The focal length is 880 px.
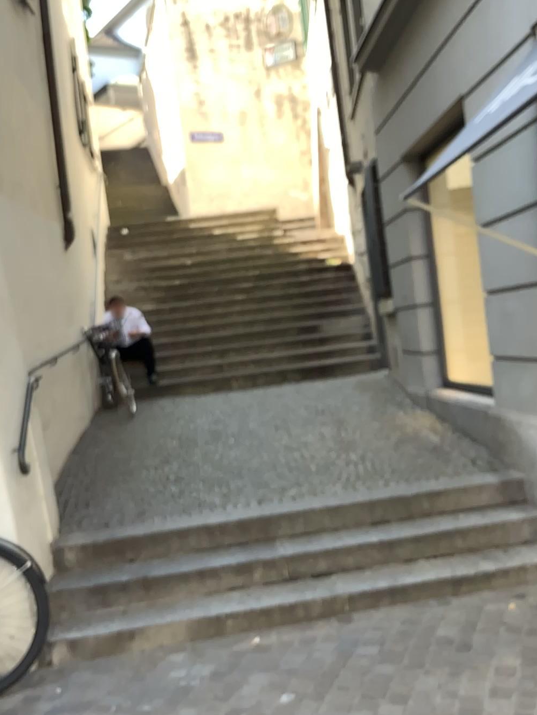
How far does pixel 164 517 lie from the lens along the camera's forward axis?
486 centimetres

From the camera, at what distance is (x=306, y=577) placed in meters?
4.54

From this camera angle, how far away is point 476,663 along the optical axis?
3.56 m

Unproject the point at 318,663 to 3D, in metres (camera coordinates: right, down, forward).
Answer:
(0.21, 1.31, 3.76)

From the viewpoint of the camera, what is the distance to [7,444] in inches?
172

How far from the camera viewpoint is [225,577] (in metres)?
4.53

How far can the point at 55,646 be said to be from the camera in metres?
4.10

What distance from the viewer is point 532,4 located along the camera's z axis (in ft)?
13.4

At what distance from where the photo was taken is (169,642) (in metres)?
4.18

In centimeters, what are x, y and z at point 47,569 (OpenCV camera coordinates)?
(-115, 111, 456)

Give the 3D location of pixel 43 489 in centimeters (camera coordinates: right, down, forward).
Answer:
(-122, 72, 477)

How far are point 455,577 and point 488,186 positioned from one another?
202 cm

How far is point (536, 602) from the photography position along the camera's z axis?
4.11 m
